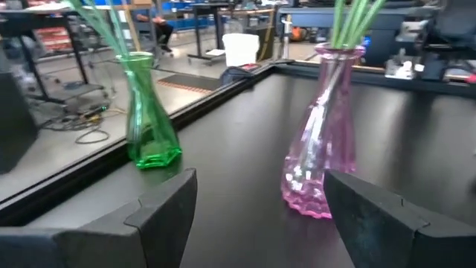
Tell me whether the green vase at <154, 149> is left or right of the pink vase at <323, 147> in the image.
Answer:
left
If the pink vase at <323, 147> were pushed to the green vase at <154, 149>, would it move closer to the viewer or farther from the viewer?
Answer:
farther
